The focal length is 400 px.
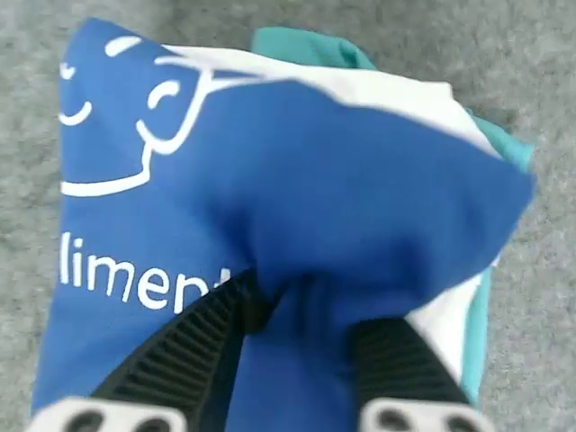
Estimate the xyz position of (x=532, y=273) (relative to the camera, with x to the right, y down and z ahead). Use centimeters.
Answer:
(12.2, 2.9, 21.1)

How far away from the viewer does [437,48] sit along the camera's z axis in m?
0.195

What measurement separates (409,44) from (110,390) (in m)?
0.186

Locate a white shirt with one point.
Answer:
(432, 100)

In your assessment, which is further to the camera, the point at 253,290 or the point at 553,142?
the point at 553,142

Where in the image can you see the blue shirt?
(271,180)

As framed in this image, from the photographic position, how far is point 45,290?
196 mm

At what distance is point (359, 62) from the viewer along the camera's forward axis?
0.170 m

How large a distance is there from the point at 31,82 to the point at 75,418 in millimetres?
171

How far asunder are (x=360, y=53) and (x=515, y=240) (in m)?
0.123

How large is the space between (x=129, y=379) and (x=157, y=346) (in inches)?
0.43

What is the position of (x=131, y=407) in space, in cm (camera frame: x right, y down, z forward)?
(-3.0, 3.4, 7.3)

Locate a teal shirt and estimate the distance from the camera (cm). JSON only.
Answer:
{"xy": [306, 46], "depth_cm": 17.0}

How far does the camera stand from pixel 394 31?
0.633 ft

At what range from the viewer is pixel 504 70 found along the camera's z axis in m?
0.198

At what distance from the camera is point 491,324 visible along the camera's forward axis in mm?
213

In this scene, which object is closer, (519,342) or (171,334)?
(171,334)

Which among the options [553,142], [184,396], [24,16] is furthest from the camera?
[553,142]

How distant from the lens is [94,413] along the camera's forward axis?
0.232ft

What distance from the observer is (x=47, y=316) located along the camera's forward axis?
198 millimetres
